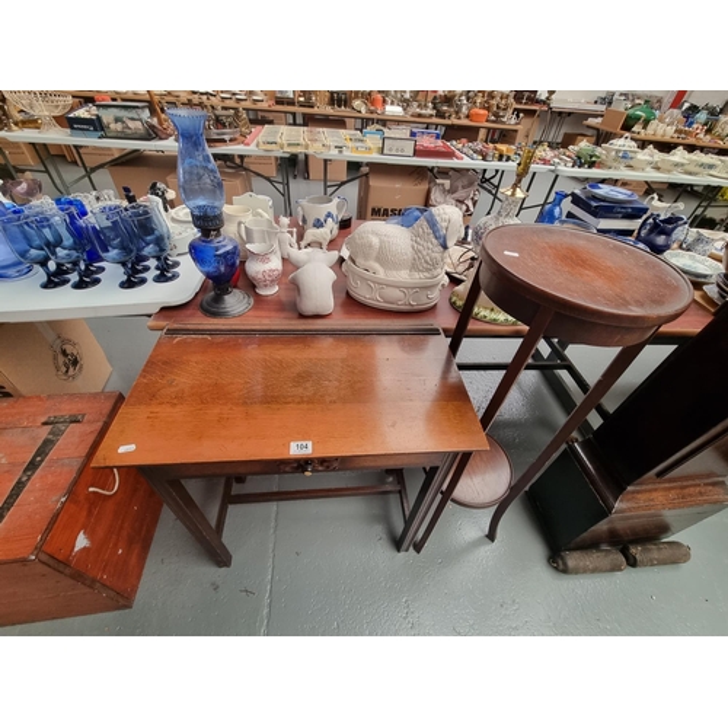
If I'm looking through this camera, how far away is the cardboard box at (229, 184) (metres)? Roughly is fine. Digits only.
1.9
